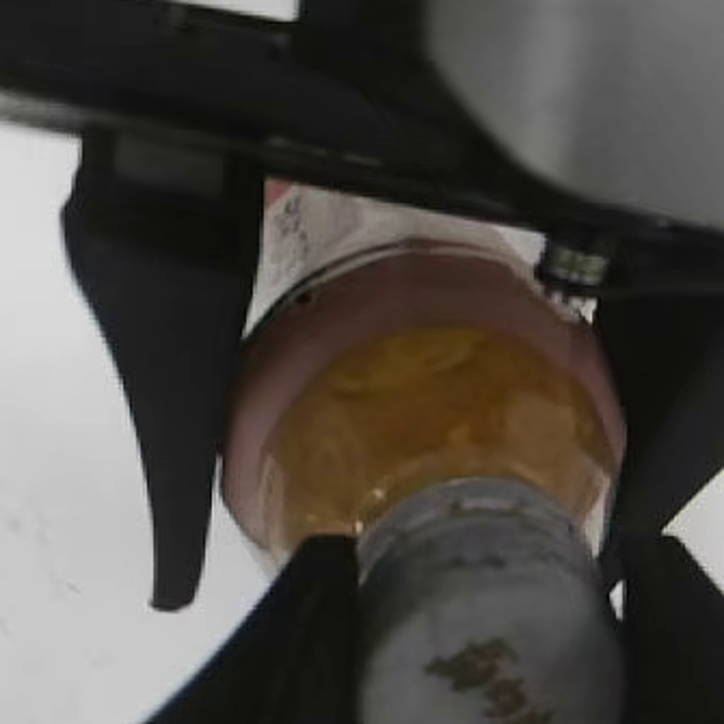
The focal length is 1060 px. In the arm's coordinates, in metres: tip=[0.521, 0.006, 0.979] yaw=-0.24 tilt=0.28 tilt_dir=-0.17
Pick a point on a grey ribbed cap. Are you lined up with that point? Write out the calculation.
Grey ribbed cap: at (489, 668)
Where the gripper would land: (494, 624)
Error right in the picture ≈ -0.007 m
Error up in the picture ≈ 0.010 m, ignoring height (the point only appears below the landing spot because of the viewpoint)
Picture right, in the arm's axes = (cos(yaw), sin(yaw)) = (cos(-0.24), sin(-0.24)) = (0.971, -0.238)
Picture up, in the arm's axes = (-sin(yaw), cos(yaw)) = (0.238, 0.971)
Move = error right × picture right + error up × picture up = -0.007 × (0.971, -0.238) + 0.010 × (0.238, 0.971) = (-0.004, 0.011) m
New position = tip + move = (0.521, 0.006) + (-0.004, 0.011) = (0.517, 0.017) m
Distance to move = √((-0.004)² + 0.011²) = 0.012 m
Lined up (within 0.02 m)? 0.012 < 0.02, so yes
